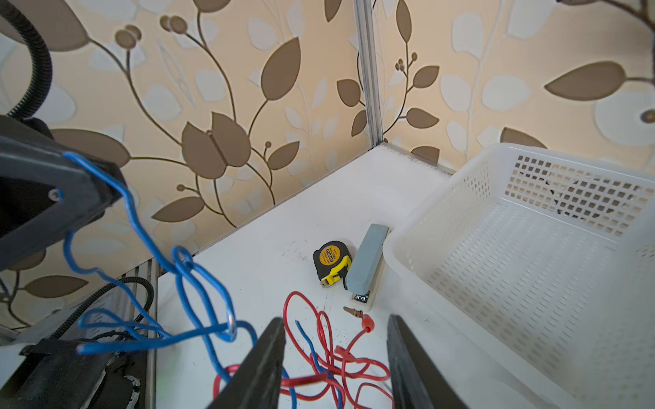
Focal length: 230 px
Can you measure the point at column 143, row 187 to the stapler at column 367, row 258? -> roughly 51.2 centimeters
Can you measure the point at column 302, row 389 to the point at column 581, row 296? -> roughly 40.6 centimeters
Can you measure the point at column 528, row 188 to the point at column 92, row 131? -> roughly 82.9 centimeters
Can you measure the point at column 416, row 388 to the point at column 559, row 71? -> roughly 49.6 centimeters
